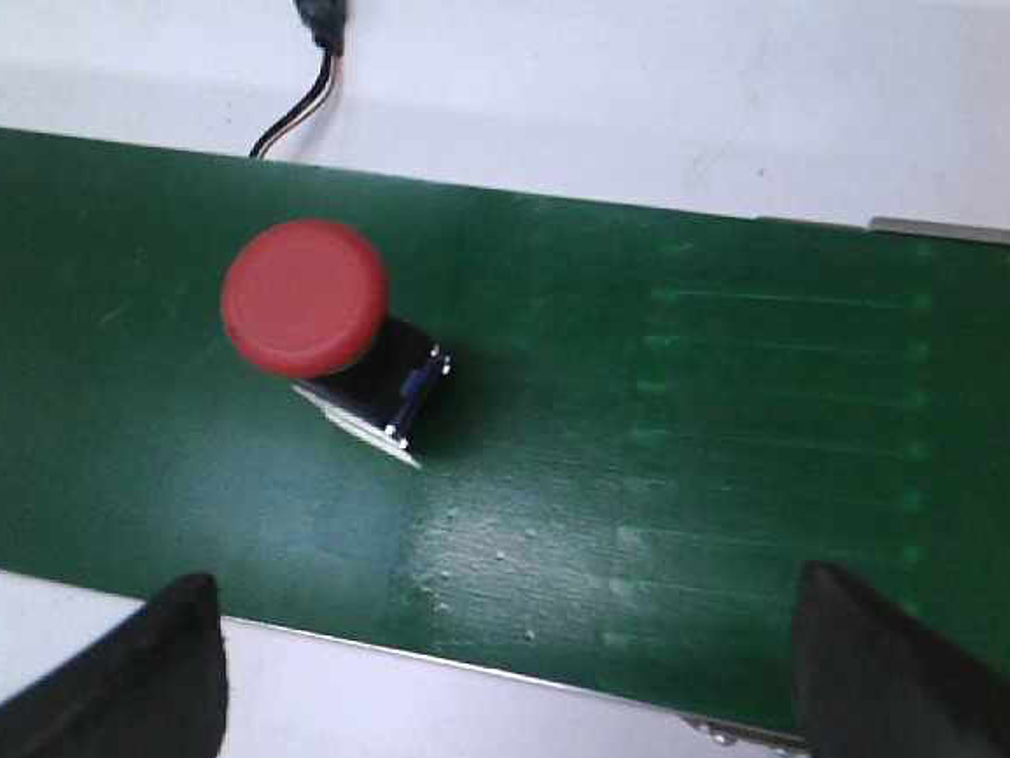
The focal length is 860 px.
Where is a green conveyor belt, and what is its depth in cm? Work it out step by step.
Pixel: (692, 407)
Edges: (482, 663), (536, 197)
Span in pixels = √((536 − 482)² + (663 − 197)²) = 469 px
Physical span ≈ 14.3 cm
Distance from the camera = focal length × physical span / span in pixels = 860 × 14.3 / 469 = 26.2 cm
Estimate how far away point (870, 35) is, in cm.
35.9
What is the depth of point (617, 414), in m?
0.254
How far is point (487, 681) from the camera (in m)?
0.303
